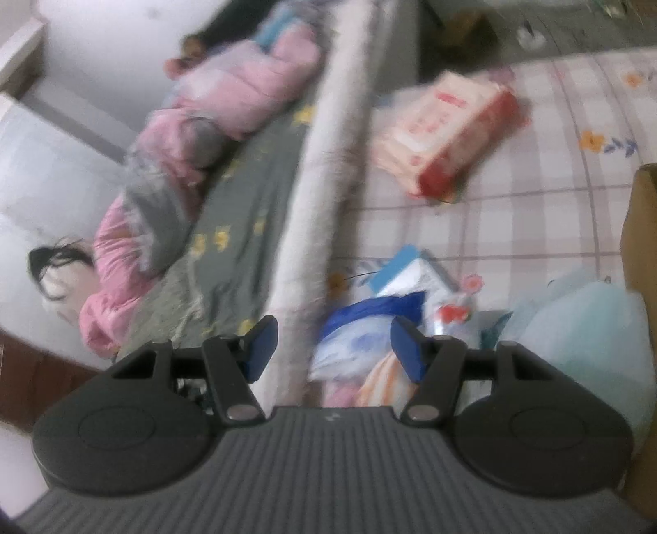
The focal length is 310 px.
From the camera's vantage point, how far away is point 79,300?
980 millimetres

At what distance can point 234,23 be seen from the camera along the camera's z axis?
1501 millimetres

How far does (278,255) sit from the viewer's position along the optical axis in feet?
1.455

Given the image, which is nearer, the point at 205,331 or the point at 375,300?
the point at 375,300

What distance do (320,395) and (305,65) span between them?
2.394 ft

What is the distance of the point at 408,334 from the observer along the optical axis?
0.334 ft

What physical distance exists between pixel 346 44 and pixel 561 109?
58.2cm

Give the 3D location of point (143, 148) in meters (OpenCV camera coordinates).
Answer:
(-0.619, -0.337, 0.831)

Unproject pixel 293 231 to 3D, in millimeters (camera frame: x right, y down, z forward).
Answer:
(-53, -29, 432)

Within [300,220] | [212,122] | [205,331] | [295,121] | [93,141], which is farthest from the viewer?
[93,141]

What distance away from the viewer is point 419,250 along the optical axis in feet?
1.110

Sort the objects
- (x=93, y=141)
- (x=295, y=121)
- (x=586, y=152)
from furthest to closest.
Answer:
(x=93, y=141) → (x=295, y=121) → (x=586, y=152)

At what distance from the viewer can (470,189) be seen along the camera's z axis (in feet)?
1.125

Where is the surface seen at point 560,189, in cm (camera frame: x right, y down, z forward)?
(24.8, -6.7, 26.0)

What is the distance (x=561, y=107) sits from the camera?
0.281 metres

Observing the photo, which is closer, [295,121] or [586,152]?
[586,152]

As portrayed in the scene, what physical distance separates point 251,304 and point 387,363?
0.279m

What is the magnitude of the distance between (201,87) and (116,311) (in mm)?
773

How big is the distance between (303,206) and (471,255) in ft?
0.788

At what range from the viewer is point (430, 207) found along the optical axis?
14.72 inches

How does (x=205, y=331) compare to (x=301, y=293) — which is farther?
(x=205, y=331)

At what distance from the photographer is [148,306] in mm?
724

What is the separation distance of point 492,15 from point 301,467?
5.964 feet
